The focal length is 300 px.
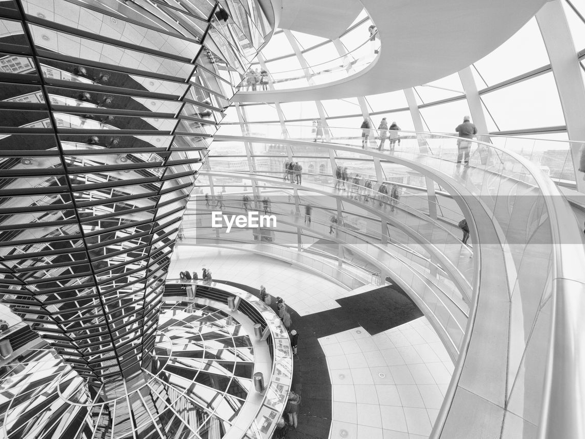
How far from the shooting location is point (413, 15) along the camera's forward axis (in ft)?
20.4

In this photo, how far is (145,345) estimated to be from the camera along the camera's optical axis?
385 inches

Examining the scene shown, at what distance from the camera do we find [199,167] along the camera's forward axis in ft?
22.7

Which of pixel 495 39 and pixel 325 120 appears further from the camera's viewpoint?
pixel 325 120

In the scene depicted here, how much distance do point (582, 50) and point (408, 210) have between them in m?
8.27

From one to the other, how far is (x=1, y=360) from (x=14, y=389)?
2368 mm

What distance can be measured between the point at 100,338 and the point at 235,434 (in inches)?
185

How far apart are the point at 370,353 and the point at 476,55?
10.9m

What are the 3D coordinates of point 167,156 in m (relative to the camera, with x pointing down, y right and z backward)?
(-1.11, -2.21, -5.37)

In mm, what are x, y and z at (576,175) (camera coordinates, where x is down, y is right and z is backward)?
(-893, 5734, -6053)

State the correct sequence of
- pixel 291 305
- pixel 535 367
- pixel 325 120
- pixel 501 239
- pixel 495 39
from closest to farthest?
1. pixel 535 367
2. pixel 501 239
3. pixel 495 39
4. pixel 291 305
5. pixel 325 120

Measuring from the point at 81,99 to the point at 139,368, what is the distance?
8.83 meters

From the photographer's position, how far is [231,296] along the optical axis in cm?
1534

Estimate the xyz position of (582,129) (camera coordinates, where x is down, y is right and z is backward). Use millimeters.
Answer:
(-2122, 6867, -7107)

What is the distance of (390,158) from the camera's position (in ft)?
41.1

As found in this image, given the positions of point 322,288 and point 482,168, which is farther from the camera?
point 322,288

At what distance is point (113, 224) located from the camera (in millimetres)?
5993

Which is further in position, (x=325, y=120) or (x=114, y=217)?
(x=325, y=120)

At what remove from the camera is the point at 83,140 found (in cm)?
457

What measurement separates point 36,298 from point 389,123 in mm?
17129

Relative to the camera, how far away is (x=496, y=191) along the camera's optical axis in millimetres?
6054

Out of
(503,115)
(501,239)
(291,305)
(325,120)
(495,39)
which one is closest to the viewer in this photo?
(501,239)

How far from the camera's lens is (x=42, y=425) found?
8728mm
